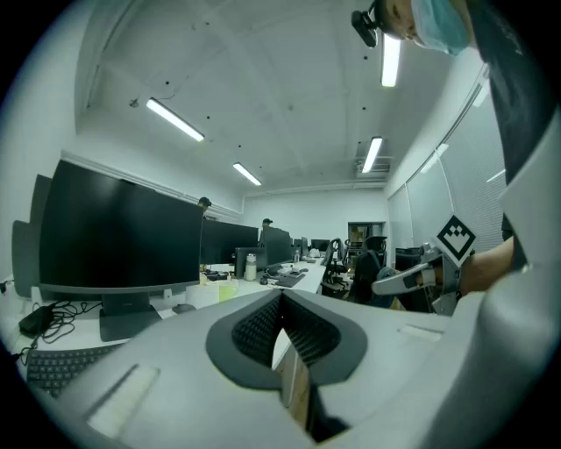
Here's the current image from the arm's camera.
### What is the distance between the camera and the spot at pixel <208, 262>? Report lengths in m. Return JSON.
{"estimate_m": 0.97}

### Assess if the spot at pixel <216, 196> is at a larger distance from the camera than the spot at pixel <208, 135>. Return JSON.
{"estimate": true}

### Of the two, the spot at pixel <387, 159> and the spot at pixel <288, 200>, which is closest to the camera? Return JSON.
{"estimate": "spot at pixel <387, 159>"}

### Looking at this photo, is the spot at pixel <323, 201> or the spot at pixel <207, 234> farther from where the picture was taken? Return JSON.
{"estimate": "spot at pixel <323, 201>"}

